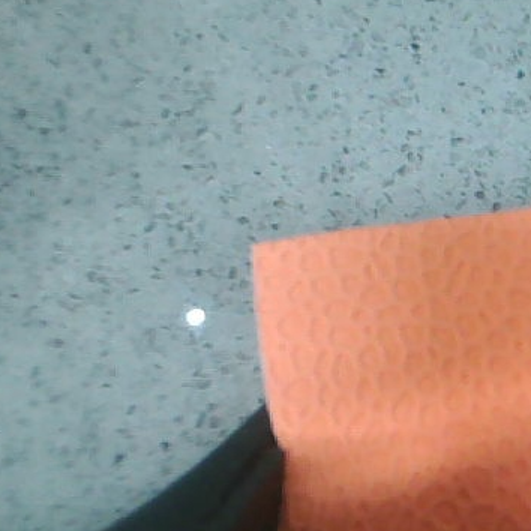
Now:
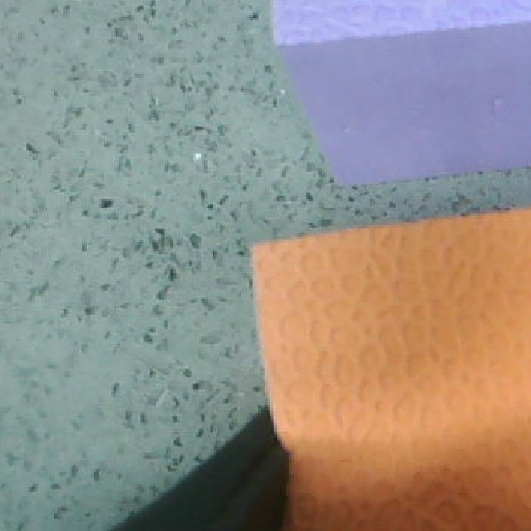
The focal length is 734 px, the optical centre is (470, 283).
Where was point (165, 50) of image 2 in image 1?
out of view
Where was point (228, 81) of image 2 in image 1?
out of view
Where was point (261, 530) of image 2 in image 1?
on the gripper
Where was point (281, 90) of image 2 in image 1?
out of view
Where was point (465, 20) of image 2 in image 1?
out of view
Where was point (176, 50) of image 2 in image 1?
out of view
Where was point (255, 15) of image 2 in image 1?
out of view
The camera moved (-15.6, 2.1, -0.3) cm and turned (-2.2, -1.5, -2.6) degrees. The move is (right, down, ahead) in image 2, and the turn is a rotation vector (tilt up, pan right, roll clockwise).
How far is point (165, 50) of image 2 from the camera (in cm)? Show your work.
In image 1: out of view, so can't triangulate
Estimated depth ≈ 19.1 cm
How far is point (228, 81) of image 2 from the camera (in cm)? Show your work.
In image 1: out of view, so can't triangulate
Estimated depth ≈ 18.8 cm
